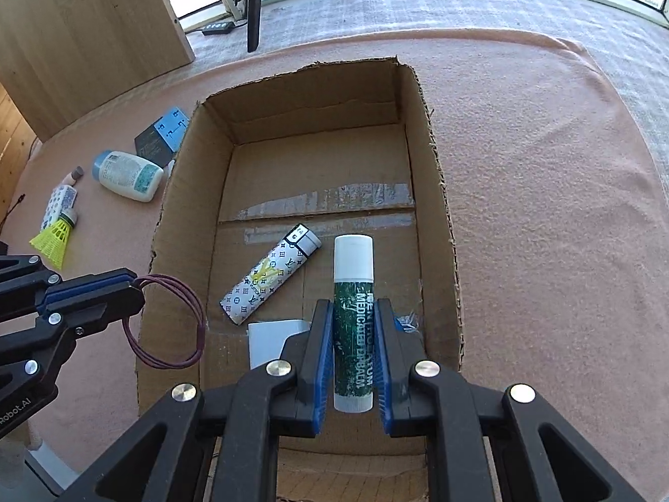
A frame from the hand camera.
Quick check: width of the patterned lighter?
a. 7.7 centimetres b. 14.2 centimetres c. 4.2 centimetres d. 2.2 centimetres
d.
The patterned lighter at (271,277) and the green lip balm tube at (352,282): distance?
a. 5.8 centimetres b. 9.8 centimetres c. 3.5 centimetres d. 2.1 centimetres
b.
